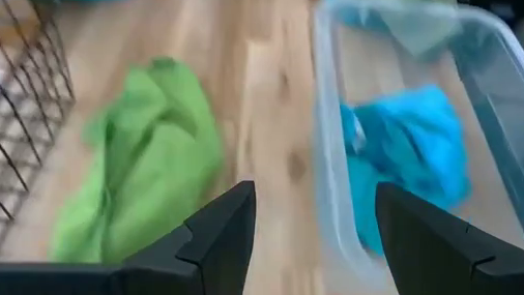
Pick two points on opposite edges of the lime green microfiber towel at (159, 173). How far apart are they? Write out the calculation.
Real size ≈ 11.1 cm
Endpoints: (94, 154), (206, 188)
Size in the image = √((206 - 94)² + (188 - 154)²) = 117 px
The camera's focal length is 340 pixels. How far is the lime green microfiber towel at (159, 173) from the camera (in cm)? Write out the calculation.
Depth = focal length × real size / size in the image = 340 × 11.1 / 117 = 32.3 cm
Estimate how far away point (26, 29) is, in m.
0.43
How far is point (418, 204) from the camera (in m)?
0.09
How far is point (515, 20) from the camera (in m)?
0.68
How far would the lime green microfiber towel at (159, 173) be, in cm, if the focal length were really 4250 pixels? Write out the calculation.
Depth = focal length × real size / size in the image = 4250 × 11.1 / 117 = 403.2 cm
